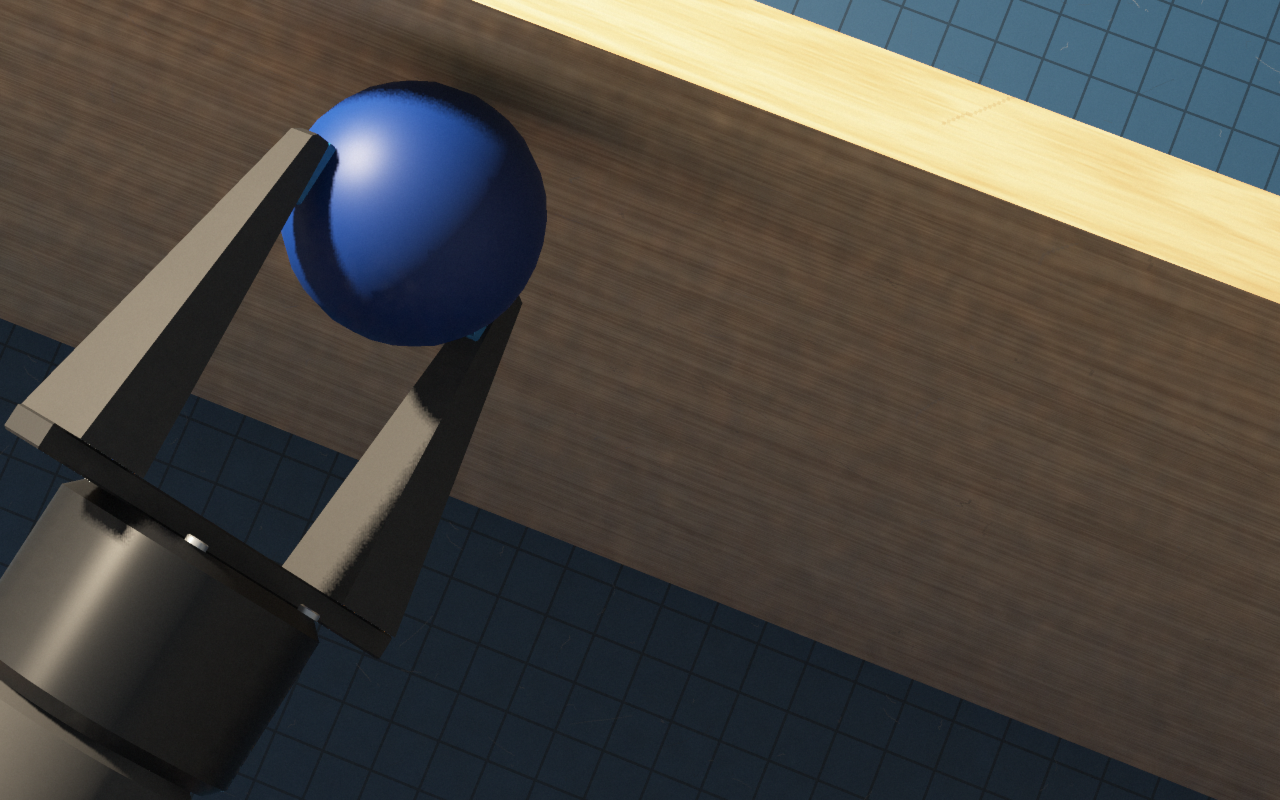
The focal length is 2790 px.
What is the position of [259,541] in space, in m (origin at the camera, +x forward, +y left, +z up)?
(1.373, 0.187, -0.070)

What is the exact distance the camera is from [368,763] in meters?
1.350

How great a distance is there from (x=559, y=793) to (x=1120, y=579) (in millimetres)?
523

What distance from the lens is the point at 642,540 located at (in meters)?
1.247

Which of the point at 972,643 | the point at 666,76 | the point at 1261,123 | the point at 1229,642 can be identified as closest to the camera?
the point at 666,76

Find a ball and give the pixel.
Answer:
(418,215)

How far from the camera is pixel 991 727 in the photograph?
4.410 feet

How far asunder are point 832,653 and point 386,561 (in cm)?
77.0

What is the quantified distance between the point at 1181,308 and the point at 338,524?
18.7 centimetres

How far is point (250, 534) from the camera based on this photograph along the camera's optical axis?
137.4 cm

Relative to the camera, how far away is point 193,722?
0.562 m

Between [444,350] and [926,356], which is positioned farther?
[926,356]

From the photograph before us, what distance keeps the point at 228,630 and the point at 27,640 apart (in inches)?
1.56

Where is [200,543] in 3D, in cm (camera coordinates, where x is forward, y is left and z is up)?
(55.6, 8.8, -2.9)

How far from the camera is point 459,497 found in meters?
1.364

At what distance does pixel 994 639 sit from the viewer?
111.2 centimetres

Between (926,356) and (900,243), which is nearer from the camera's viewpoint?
(900,243)

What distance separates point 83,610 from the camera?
0.553m
